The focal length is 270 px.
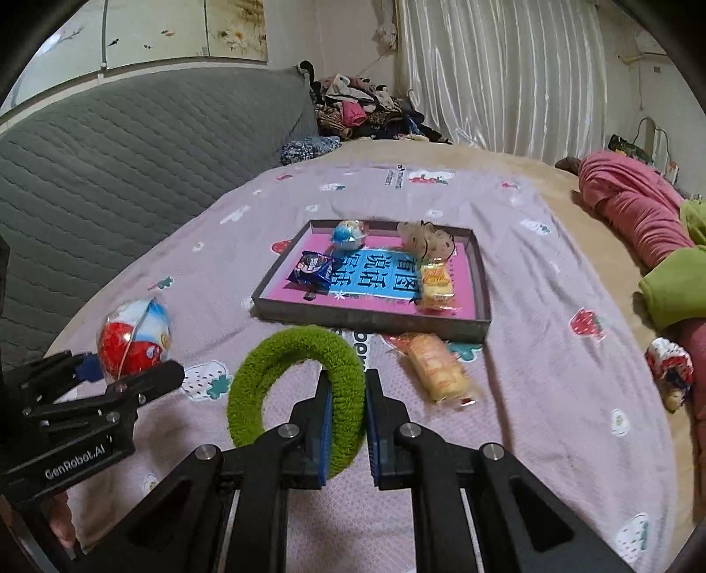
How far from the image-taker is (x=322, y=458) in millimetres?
68

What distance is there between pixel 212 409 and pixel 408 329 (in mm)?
238

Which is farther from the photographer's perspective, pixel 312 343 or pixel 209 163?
pixel 209 163

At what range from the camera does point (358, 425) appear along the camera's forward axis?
9.3cm

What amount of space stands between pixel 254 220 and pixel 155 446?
524mm

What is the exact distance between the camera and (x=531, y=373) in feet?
0.78

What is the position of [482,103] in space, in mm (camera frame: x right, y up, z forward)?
(1170, 1809, 1665)

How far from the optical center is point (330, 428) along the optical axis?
0.09m

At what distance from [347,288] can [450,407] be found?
0.719 feet

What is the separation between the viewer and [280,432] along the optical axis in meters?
0.07

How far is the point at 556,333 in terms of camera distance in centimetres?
27.4

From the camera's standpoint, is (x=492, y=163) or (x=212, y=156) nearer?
(x=212, y=156)

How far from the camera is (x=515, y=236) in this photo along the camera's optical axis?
0.45m

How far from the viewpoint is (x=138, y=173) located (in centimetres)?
51.7

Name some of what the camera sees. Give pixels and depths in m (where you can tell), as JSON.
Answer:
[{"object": "fuzzy green ring", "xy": [300, 388]}, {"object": "egg", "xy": [133, 337], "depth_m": 0.115}, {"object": "wrapped yellow snack roll", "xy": [437, 368], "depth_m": 0.236}, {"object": "shallow grey tray", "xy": [375, 320], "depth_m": 0.315}]

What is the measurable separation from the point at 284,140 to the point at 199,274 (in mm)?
1072

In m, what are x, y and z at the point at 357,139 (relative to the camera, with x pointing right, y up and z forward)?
(0.046, 1.090, 1.510)

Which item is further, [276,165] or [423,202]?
[276,165]
